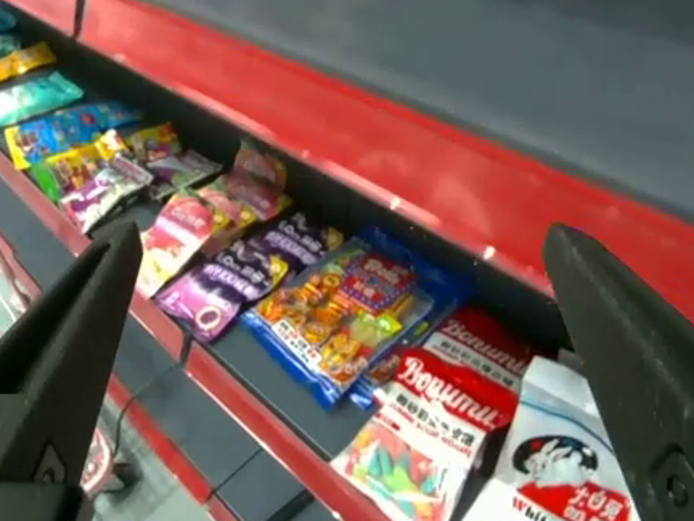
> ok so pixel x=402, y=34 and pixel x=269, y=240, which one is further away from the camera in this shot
Pixel x=269, y=240 is further.
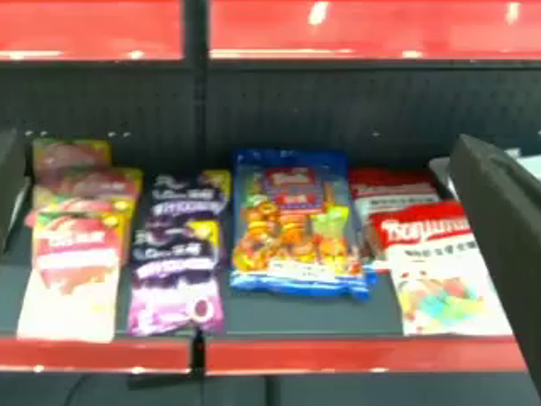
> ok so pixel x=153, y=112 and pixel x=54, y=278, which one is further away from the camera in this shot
Pixel x=153, y=112 is further.
